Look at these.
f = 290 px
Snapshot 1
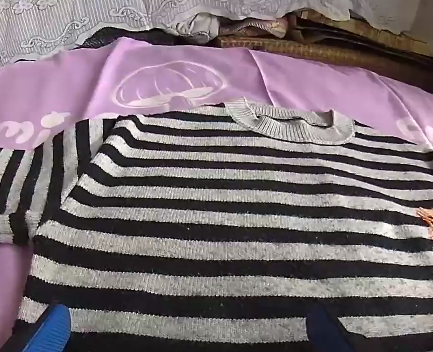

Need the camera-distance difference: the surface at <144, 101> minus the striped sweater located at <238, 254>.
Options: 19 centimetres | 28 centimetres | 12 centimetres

19 centimetres

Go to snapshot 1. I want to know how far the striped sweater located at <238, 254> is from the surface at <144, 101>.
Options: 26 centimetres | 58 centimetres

26 centimetres

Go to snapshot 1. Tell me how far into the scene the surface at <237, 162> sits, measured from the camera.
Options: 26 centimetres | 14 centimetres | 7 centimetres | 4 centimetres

26 centimetres

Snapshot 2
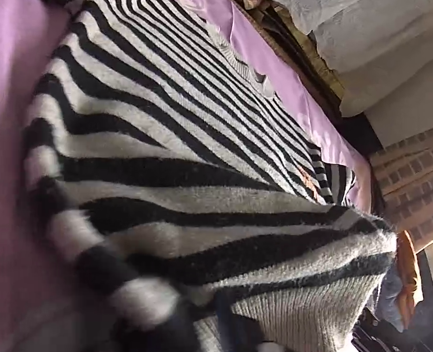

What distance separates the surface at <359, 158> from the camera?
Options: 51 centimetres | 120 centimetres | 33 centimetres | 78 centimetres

78 centimetres

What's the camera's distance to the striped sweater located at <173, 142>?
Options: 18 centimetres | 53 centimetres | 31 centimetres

18 centimetres

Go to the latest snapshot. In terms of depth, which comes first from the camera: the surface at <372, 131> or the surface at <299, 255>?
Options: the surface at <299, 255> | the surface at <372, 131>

the surface at <299, 255>

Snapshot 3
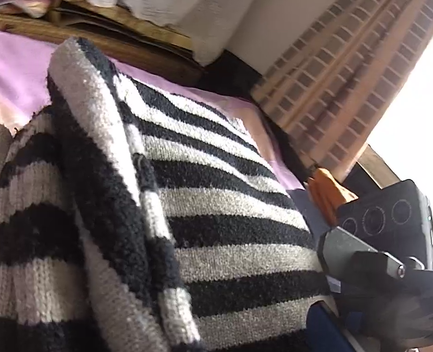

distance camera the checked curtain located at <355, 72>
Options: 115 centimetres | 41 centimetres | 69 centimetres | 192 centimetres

69 centimetres

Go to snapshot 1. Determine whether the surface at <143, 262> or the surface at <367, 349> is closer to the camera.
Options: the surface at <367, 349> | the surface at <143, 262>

the surface at <367, 349>

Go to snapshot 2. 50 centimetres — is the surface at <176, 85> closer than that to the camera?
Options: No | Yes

Yes

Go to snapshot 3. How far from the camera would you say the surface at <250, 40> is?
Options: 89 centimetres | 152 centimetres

89 centimetres

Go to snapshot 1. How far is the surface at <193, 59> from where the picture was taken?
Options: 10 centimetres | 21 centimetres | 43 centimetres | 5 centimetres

43 centimetres

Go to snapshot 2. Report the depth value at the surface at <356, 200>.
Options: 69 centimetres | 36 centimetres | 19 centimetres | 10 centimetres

69 centimetres

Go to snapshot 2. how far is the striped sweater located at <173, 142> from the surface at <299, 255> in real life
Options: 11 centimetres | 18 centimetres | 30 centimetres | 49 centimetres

11 centimetres

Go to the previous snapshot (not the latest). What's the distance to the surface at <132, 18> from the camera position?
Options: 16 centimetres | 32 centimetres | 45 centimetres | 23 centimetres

23 centimetres

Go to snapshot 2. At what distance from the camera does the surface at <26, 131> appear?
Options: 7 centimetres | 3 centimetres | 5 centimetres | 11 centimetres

11 centimetres

